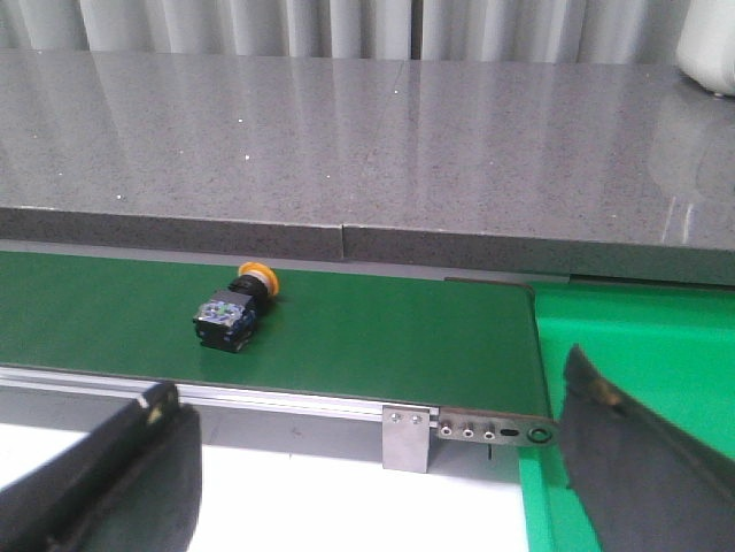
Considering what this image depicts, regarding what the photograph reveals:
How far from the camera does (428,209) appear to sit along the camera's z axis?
22.65 inches

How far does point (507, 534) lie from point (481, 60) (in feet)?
2.903

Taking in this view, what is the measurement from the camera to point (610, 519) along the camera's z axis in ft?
0.313

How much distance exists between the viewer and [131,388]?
419 millimetres

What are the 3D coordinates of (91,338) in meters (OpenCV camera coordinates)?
(-0.218, 0.061, 0.456)

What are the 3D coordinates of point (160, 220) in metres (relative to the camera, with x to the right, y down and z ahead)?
(-0.205, -0.043, 0.573)

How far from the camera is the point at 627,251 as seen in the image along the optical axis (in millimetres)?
519

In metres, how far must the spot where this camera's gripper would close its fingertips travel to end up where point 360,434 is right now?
0.358

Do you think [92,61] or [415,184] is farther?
[92,61]

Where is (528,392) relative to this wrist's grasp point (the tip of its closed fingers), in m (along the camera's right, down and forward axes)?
(0.114, 0.060, 0.286)

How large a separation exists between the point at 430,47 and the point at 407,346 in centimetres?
78.7

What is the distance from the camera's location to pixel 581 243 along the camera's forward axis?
522 millimetres

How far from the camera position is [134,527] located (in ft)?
0.297

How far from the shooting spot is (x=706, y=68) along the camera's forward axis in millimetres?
843

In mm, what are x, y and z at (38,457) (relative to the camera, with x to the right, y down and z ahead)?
(-255, 152, 447)

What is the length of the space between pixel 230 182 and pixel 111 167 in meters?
0.154

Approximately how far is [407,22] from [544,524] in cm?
91.8

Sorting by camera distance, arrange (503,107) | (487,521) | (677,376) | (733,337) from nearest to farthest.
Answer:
(487,521) < (677,376) < (733,337) < (503,107)

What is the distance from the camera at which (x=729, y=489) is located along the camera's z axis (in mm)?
72

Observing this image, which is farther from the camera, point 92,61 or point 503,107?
point 92,61

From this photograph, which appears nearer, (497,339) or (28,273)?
(497,339)

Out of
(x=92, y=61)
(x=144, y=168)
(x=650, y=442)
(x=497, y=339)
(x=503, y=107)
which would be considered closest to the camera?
(x=650, y=442)

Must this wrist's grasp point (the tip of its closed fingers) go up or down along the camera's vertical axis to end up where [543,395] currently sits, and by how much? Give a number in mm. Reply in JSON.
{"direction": "down", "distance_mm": 61}

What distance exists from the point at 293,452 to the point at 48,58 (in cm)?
101.9

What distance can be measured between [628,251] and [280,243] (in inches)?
12.94

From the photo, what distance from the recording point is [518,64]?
1039 mm

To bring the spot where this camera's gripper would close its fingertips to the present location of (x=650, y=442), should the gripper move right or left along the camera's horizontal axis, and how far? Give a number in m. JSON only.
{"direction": "right", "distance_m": 0.039}
